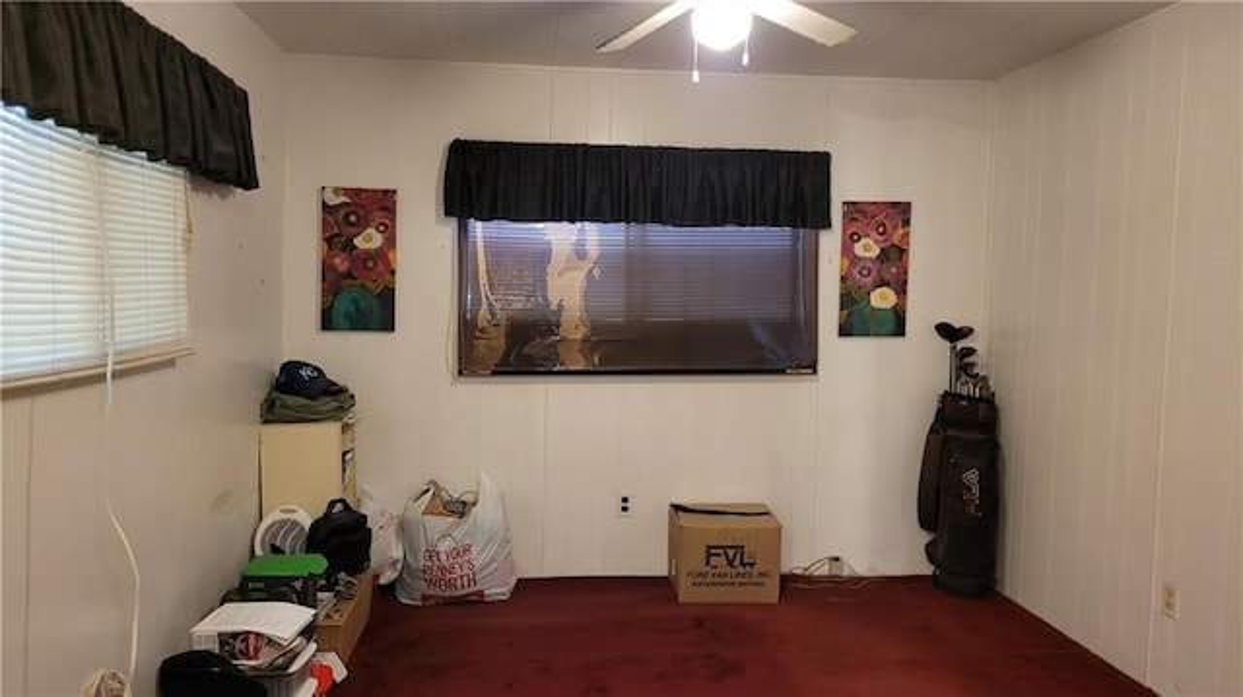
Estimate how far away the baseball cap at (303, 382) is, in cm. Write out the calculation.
Edges: (275, 375), (343, 388)
Physical size ~ 30.1 cm
Size in the image = sqrt((343 - 275)**2 + (388 - 375)**2) = 69 px
Focal length ~ 800 px
Distance = focal length * physical size / size in the image = 800 * 30.1 / 69 = 349.0 cm
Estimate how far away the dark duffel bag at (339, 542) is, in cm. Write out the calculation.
Edges: (339, 498), (338, 574)
Physical size ~ 31.2 cm
Size in the image = sqrt((339 - 338)**2 + (574 - 498)**2) = 76 px
Distance = focal length * physical size / size in the image = 800 * 31.2 / 76 = 328.4 cm
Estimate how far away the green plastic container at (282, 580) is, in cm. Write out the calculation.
Edges: (240, 572), (324, 582)
Physical size ~ 30.4 cm
Size in the image = sqrt((324 - 240)**2 + (582 - 572)**2) = 85 px
Distance = focal length * physical size / size in the image = 800 * 30.4 / 85 = 286.1 cm
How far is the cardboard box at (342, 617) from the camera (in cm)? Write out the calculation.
Edges: (368, 571), (329, 650)
Physical size ~ 33.6 cm
Size in the image = sqrt((368 - 329)**2 + (650 - 571)**2) = 88 px
Distance = focal length * physical size / size in the image = 800 * 33.6 / 88 = 305.5 cm
